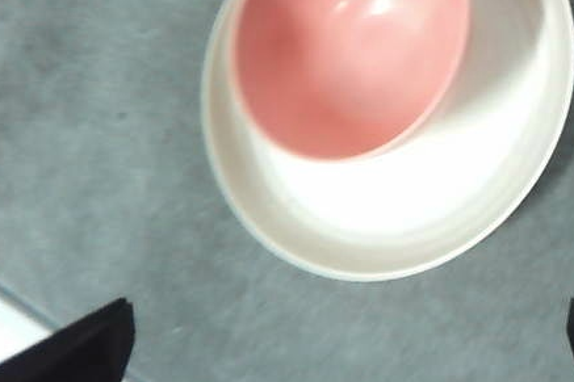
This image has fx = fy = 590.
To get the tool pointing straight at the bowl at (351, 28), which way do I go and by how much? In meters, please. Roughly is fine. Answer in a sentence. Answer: The alignment correction needed for the bowl at (351, 28) in the gripper's frame is 0.00 m left and 0.03 m up.
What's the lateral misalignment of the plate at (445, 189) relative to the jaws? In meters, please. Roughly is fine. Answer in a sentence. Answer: The lateral move that lines the hand up with the plate at (445, 189) is 0.05 m right.
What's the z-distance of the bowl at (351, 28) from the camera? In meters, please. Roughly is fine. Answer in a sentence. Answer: Relative to the camera, the bowl at (351, 28) sits at a depth of 0.32 m.
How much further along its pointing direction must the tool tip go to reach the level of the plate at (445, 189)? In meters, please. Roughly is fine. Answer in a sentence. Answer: In the pointing direction, the distance still to close between the jaws and the plate at (445, 189) is 0.17 m.
